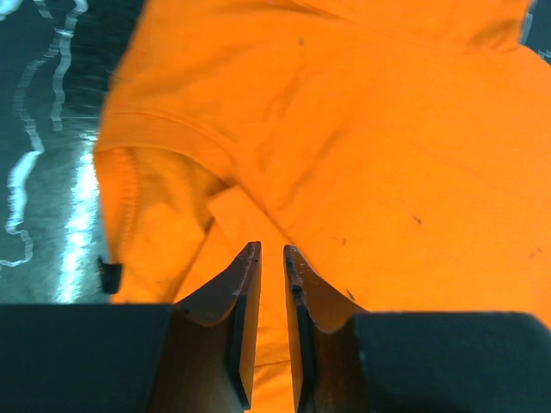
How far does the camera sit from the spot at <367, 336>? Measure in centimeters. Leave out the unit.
3.3
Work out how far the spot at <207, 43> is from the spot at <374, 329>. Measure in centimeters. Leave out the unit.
18.8
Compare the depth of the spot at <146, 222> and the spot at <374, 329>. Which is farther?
spot at <146, 222>
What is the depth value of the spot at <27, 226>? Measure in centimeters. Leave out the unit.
18.5
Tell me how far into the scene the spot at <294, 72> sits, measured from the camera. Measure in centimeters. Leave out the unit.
20.2
